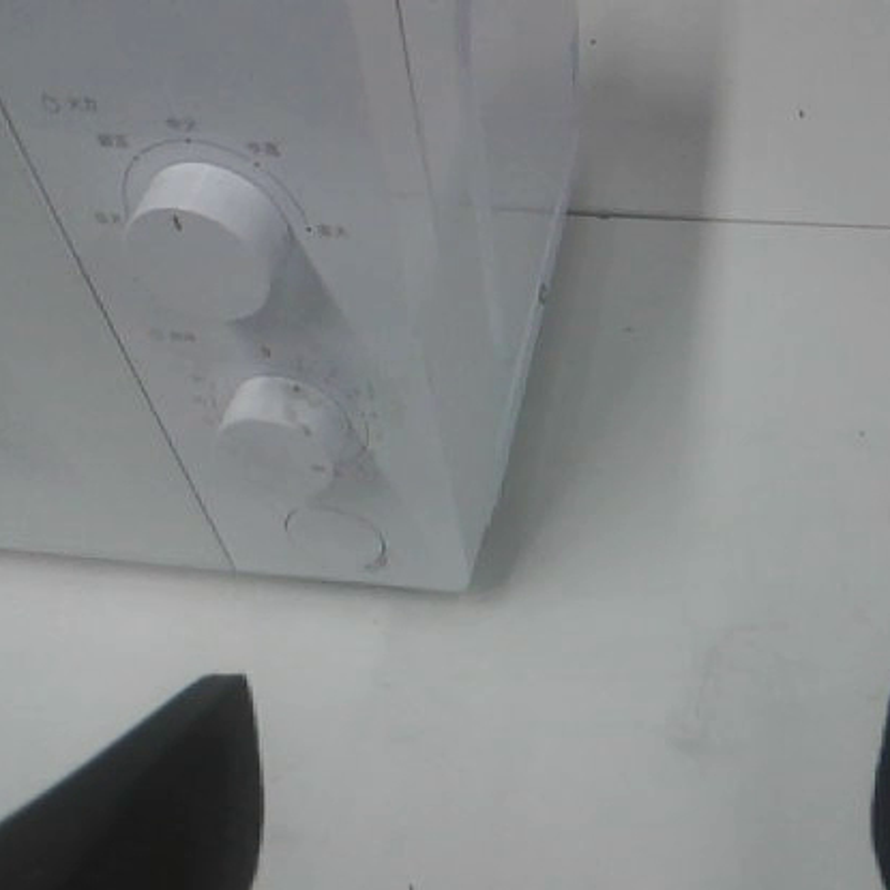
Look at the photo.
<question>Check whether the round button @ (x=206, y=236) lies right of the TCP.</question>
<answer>no</answer>
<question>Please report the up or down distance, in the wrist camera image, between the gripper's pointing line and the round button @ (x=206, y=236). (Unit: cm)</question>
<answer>up: 3.3 centimeters</answer>
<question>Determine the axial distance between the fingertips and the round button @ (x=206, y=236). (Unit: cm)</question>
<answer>16.6 centimeters</answer>
